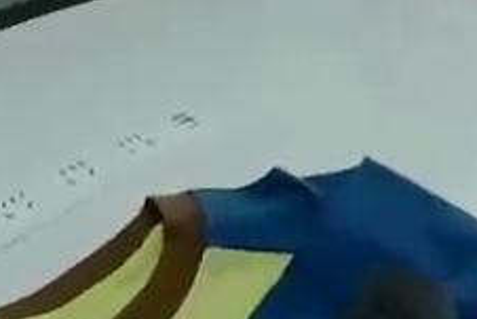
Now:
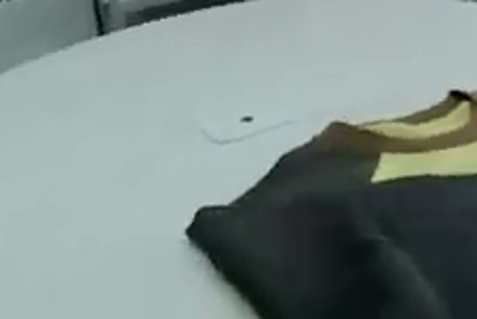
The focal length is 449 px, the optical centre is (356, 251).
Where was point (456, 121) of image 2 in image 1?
[131, 282]
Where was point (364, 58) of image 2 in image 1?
[79, 122]
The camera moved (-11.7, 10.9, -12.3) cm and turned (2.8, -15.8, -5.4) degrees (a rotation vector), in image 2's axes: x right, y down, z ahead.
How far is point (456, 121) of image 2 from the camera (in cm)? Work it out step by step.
In image 1: (131, 282)
Lens distortion: too large to triangulate
Estimated depth ~ 30.5 cm
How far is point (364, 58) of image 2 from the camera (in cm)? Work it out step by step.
In image 1: (79, 122)
Lens distortion: too large to triangulate
Estimated depth ~ 43.9 cm
